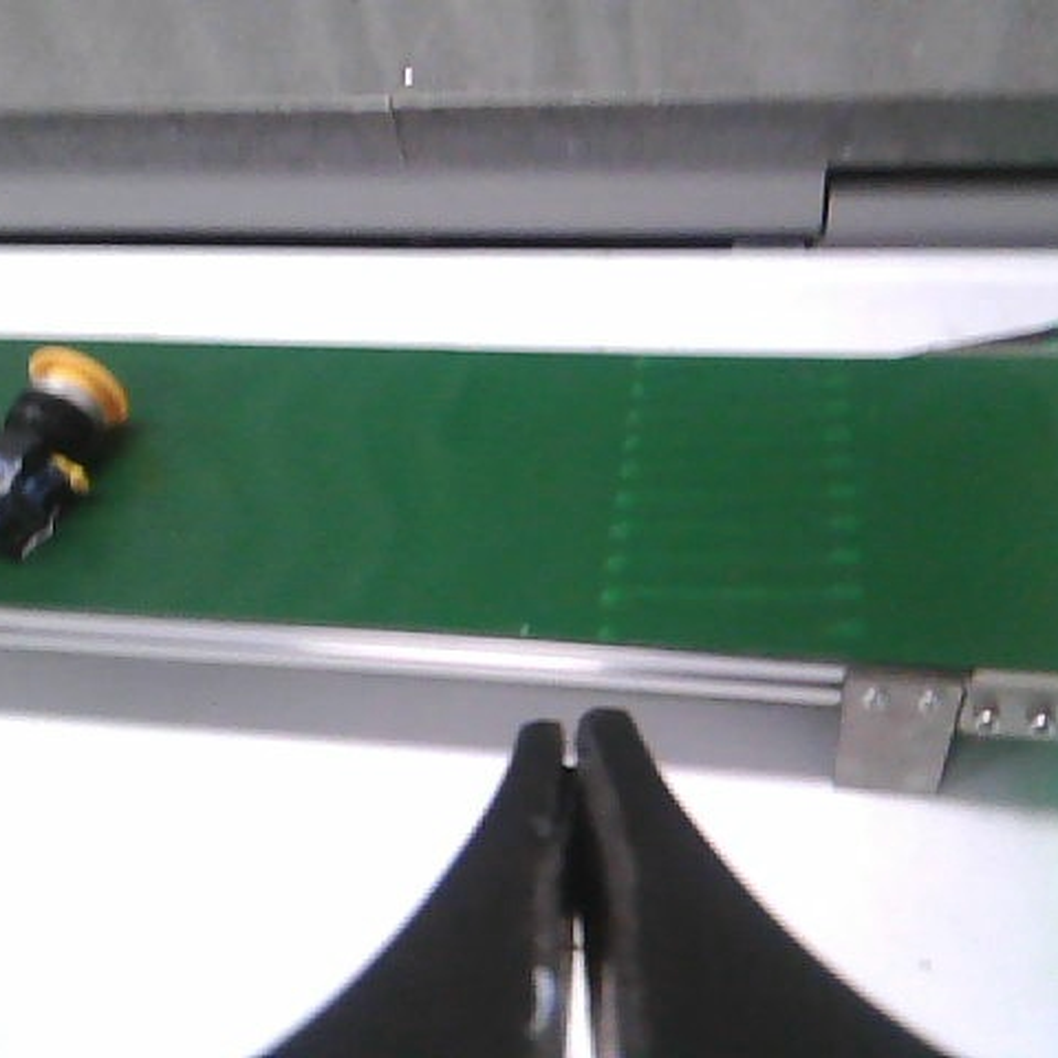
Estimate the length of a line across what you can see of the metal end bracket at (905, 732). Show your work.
Real size ≈ 3.2 cm
Endpoints: (841, 726), (951, 737)
Apparent size = √((951 − 841)² + (737 − 726)²) = 111 px
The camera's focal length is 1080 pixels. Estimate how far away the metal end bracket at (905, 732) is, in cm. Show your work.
Depth = focal length × real size ÷ apparent size = 1080 × 3.2 ÷ 111 = 31.1 cm
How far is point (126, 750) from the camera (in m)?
0.400
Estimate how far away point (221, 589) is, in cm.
35.7
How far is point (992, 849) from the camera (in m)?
0.343
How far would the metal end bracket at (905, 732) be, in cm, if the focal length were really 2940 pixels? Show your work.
Depth = focal length × real size ÷ apparent size = 2940 × 3.2 ÷ 111 = 84.8 cm
